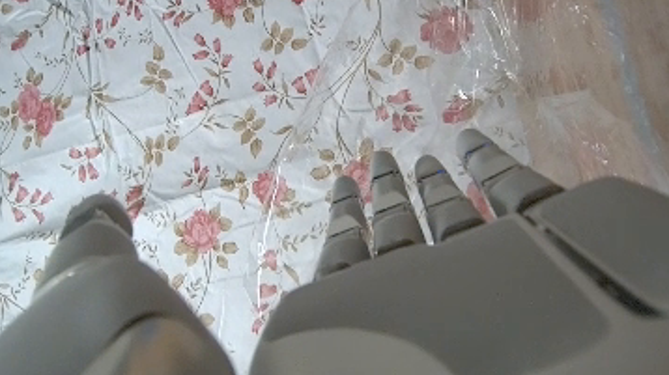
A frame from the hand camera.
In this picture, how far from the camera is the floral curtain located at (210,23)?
About 0.610 metres

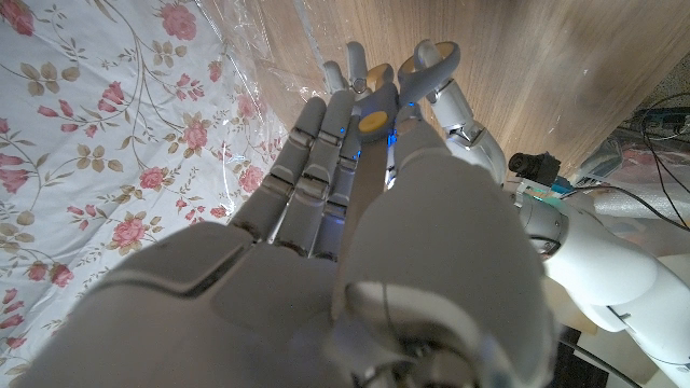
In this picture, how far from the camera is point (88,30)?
About 0.399 metres

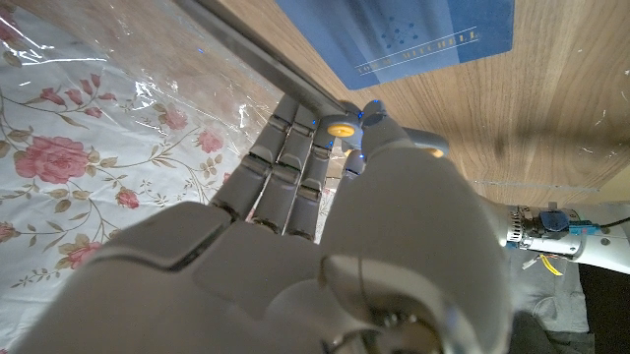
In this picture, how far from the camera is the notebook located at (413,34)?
About 0.192 metres

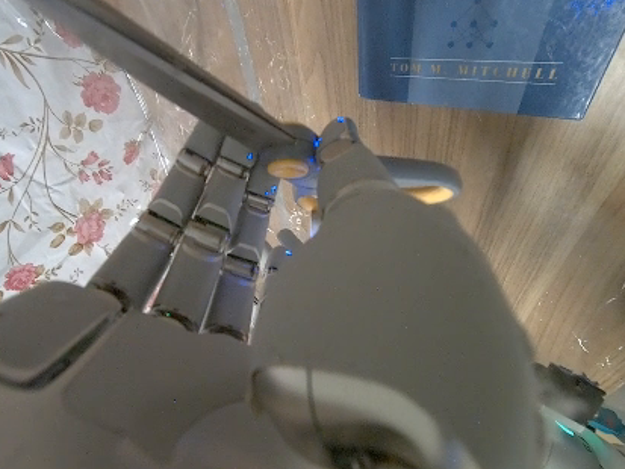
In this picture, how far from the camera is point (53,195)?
About 0.483 metres

